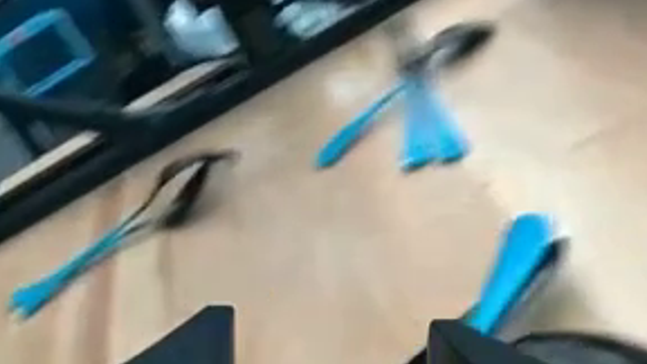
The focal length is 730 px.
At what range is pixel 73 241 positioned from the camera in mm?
586

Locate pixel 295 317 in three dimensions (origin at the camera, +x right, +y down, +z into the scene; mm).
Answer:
(-15, 70, 372)

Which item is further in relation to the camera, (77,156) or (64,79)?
(64,79)

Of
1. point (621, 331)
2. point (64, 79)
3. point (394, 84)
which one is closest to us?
point (621, 331)

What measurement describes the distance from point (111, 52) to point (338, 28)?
6.895 feet

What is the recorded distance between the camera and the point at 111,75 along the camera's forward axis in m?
2.652

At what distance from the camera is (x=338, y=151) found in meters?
0.491

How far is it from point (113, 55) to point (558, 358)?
254.5cm

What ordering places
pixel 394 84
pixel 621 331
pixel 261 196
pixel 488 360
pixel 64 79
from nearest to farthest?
pixel 488 360 < pixel 621 331 < pixel 261 196 < pixel 394 84 < pixel 64 79

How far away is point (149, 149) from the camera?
651 millimetres

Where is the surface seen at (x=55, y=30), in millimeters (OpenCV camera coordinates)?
(-899, -506, 2381)

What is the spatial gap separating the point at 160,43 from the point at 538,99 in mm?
2323

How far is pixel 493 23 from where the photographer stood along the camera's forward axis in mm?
543

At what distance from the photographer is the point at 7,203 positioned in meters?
0.684

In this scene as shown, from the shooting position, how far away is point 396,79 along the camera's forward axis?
53.8 centimetres

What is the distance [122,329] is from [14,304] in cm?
14.7

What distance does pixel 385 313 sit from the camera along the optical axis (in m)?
0.344

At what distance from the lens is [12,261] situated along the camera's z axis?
61.4 cm

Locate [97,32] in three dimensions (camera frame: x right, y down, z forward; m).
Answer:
(-0.788, -0.519, 2.493)

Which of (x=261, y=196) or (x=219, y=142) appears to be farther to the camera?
(x=219, y=142)

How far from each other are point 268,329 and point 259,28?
343mm

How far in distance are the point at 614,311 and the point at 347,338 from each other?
0.117m

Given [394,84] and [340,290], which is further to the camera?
[394,84]
